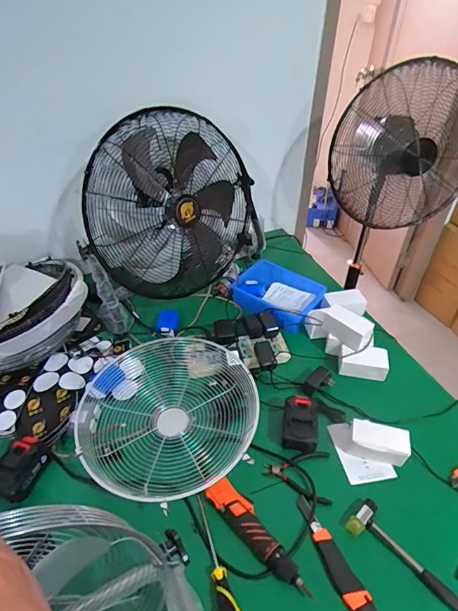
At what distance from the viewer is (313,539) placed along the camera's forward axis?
0.737 m

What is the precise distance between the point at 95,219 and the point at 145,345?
0.335 m

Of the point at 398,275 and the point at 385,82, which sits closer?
the point at 385,82

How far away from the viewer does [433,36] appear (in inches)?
70.90

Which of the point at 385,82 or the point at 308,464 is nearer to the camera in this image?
the point at 308,464

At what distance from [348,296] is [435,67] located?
0.632 metres

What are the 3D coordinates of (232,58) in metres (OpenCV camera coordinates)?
(0.008, -0.648, 1.034)

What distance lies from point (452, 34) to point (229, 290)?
166.1 centimetres

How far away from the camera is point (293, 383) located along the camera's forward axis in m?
0.996

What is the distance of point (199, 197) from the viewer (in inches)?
43.41

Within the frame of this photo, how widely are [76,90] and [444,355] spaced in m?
1.997

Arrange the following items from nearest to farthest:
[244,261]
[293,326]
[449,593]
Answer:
[449,593] < [293,326] < [244,261]

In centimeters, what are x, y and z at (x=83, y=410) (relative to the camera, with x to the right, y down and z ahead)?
(-33.3, 24.0, 90.1)

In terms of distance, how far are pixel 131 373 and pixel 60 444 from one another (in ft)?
0.743

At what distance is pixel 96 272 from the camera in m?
0.984

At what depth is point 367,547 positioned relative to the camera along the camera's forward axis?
71.7 cm

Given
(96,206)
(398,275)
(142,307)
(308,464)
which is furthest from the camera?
(398,275)

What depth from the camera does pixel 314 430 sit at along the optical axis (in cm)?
87.0

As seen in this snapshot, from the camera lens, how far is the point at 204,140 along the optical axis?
1.050 meters

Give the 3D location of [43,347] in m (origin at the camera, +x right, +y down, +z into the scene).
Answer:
(-0.465, 0.105, 0.991)

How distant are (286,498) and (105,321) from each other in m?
0.703

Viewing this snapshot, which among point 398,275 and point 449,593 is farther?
point 398,275

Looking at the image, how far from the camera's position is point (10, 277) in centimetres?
115.8
